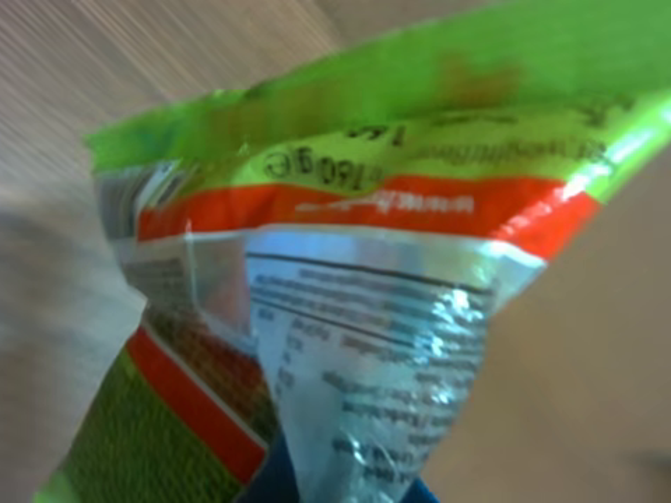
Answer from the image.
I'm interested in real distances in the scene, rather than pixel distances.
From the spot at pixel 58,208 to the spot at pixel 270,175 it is 185 mm.
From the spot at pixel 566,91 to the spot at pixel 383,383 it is 53 mm.
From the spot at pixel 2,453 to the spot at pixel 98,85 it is 186 mm.
